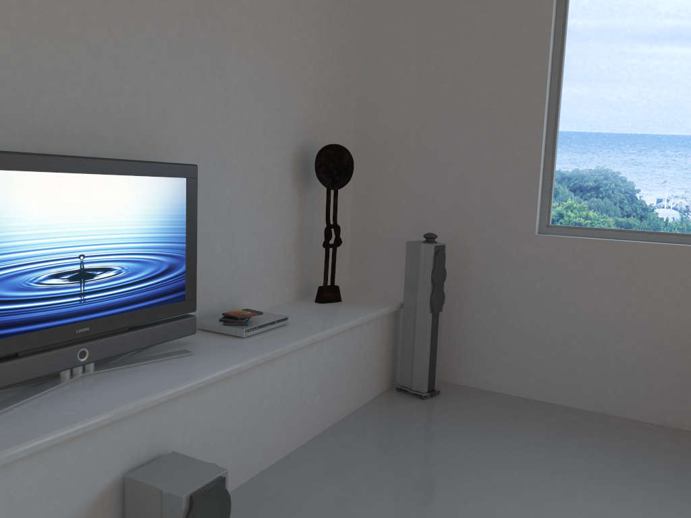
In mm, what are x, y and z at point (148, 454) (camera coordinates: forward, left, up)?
(2402, 790, -787)

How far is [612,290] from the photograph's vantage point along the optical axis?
13.2ft

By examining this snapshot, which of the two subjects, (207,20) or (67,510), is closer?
(67,510)

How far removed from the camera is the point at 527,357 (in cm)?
436

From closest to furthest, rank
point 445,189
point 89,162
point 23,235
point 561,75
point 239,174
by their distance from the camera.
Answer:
1. point 23,235
2. point 89,162
3. point 239,174
4. point 561,75
5. point 445,189

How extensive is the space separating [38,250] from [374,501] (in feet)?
6.11

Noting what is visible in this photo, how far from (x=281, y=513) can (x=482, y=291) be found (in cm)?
237

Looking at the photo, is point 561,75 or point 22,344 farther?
point 561,75

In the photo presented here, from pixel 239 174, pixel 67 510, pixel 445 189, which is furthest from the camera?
pixel 445 189

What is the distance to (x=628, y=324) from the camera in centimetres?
401

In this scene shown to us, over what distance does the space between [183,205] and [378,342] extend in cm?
188

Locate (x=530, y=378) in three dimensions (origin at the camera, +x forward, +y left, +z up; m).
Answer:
(4.36, -1.34, -0.87)

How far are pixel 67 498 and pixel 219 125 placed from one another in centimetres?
213

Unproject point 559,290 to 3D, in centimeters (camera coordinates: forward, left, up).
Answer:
(421, -151, -22)

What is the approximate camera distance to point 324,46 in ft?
14.4

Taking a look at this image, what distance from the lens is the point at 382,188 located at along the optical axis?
4794 millimetres

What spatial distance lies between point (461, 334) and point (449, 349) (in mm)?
155

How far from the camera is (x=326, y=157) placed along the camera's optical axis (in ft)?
13.7

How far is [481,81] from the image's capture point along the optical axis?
14.2 feet

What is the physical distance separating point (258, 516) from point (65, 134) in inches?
74.6

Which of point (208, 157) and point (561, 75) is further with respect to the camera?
point (561, 75)

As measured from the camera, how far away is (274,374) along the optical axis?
10.3ft

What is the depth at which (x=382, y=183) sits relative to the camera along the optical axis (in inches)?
189
